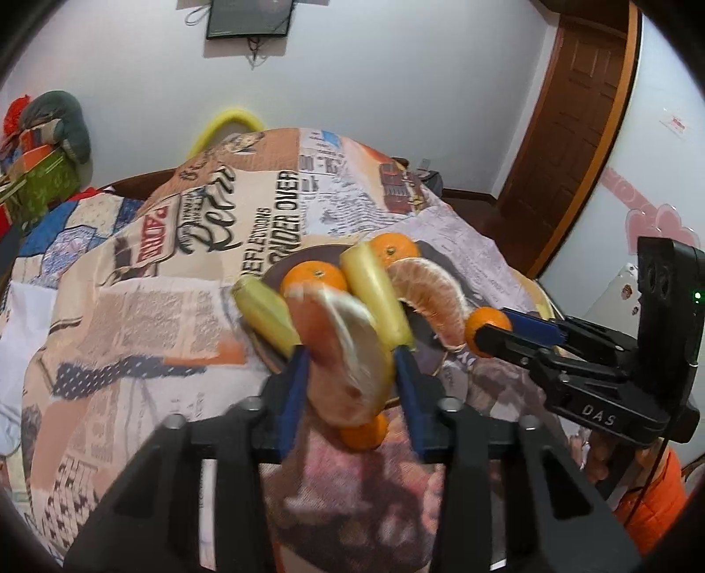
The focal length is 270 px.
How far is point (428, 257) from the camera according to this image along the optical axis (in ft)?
1.203

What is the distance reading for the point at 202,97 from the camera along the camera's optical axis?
95.5 centimetres

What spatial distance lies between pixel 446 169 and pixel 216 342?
2064 millimetres

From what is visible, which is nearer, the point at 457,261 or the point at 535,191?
the point at 457,261

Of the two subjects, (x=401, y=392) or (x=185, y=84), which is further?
(x=185, y=84)

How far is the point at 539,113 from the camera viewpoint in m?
1.447

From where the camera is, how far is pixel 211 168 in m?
0.503

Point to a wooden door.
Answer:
[573, 119]

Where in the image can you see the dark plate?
(282, 271)

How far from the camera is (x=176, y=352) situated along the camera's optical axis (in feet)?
0.635

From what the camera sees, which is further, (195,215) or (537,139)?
(537,139)

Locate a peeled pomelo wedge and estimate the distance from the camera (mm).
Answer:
(348,352), 110 mm

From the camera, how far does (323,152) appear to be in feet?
1.915

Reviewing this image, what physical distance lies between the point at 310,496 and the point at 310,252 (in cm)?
24.5

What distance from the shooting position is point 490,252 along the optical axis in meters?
0.436

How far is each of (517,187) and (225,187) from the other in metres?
2.260

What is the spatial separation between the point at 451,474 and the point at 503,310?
0.163m

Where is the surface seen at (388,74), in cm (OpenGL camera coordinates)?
(19.9, 119.7, -119.8)

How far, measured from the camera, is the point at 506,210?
2038 mm

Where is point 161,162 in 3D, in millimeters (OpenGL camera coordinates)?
(-1044, 664, -1089)
